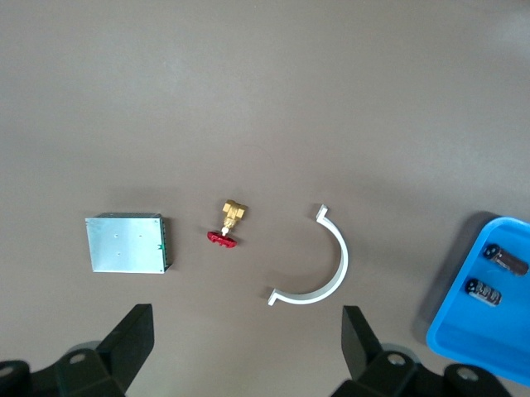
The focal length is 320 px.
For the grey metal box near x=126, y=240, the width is 13cm.
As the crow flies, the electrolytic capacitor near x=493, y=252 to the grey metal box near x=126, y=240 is 60cm.
